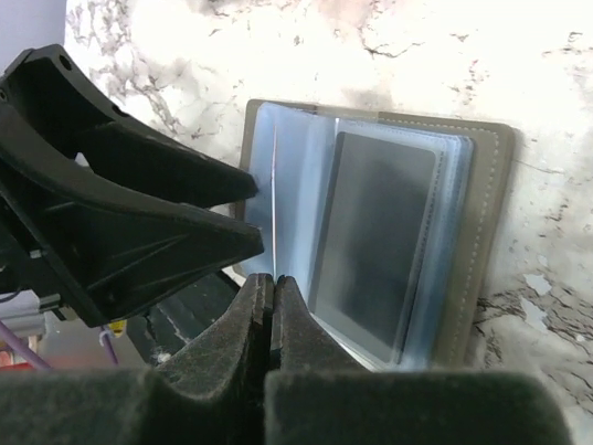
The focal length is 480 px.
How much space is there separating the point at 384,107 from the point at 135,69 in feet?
0.94

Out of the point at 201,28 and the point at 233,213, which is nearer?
the point at 233,213

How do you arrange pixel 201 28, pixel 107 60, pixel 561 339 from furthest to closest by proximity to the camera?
1. pixel 107 60
2. pixel 201 28
3. pixel 561 339

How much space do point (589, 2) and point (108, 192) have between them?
176 mm

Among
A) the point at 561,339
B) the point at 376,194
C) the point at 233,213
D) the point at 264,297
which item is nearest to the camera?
the point at 264,297

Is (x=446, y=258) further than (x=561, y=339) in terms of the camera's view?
Yes

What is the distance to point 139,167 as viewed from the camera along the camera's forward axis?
24.1 centimetres

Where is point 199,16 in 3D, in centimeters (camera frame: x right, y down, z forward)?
(-6.6, -14.0, 32.4)

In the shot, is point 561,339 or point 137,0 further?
point 137,0

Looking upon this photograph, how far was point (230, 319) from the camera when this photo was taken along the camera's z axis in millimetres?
105

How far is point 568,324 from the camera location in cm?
15.1

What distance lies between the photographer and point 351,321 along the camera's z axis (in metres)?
0.21

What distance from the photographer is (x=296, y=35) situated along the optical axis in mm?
247

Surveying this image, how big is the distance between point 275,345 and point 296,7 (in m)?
0.21

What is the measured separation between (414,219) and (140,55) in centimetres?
31.4

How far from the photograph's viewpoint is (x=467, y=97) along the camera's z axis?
175 mm

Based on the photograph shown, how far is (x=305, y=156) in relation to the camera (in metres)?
0.23

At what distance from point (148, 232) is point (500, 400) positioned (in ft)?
0.60

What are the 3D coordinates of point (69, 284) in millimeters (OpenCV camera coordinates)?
(-95, 26, 198)

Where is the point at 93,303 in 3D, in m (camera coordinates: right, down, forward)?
(-0.088, 0.035, 0.206)

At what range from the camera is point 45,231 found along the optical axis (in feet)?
0.60

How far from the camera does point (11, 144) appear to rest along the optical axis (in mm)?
163
